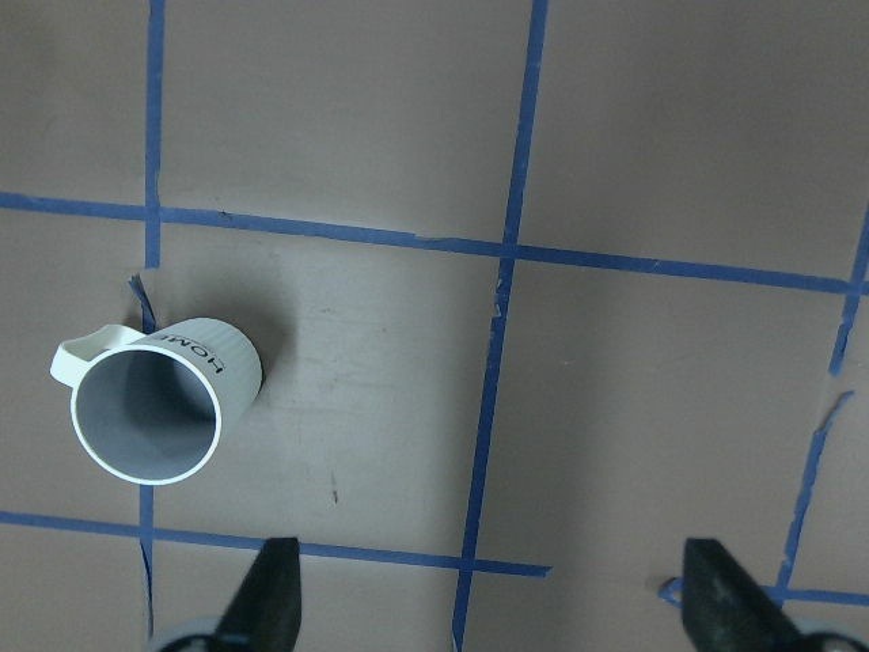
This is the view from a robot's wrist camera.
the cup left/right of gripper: left
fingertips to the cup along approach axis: 26 centimetres
